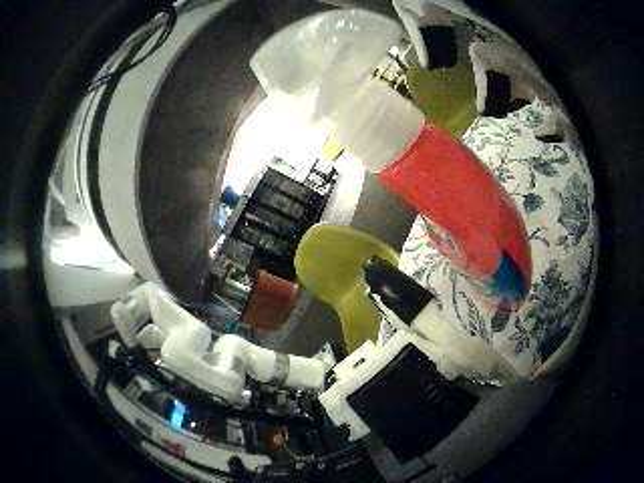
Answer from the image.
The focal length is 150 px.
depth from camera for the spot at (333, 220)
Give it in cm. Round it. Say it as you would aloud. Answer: two hundred ninety-one centimetres
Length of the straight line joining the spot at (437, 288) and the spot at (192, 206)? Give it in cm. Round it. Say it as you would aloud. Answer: three hundred eight centimetres
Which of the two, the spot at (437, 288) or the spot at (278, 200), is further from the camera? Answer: the spot at (278, 200)
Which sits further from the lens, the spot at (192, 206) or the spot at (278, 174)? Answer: the spot at (278, 174)
